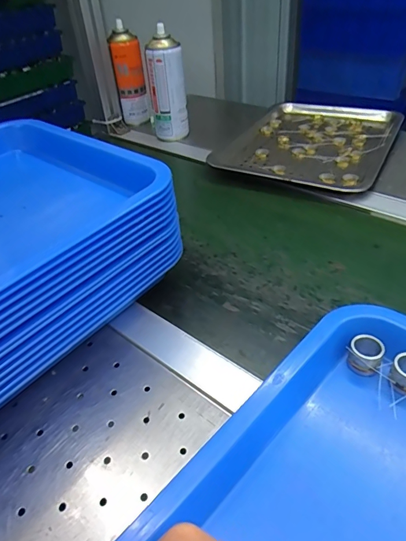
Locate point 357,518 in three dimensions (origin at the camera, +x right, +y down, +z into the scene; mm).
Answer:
(97, 155, 248)

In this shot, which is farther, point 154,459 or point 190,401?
point 190,401

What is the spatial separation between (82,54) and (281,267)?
0.567 metres

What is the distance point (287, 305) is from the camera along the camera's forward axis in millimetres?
400

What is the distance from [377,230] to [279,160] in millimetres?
214

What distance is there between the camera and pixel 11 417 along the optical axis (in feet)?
1.061

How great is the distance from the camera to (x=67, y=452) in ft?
0.972

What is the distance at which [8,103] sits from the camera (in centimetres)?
136.2

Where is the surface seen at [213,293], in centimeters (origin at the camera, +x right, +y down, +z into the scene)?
(1.1, 2.4, 42.1)

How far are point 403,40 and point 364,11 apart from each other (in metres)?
0.190

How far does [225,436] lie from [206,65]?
5.516ft

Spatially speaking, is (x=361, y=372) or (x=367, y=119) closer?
(x=361, y=372)

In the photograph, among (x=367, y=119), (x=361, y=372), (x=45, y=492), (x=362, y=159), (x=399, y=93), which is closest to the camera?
(x=45, y=492)

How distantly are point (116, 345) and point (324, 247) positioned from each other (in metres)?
0.259

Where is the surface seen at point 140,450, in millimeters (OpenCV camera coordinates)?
(-46, 134, 293)

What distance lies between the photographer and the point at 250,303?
407mm

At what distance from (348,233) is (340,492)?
0.303 m

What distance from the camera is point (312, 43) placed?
1658 mm

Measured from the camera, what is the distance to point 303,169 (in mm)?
597

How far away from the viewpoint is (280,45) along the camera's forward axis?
1716mm

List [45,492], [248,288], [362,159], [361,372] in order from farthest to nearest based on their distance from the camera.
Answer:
[362,159]
[248,288]
[361,372]
[45,492]

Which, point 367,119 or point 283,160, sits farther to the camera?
point 367,119

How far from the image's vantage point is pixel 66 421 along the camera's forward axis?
31.4 cm
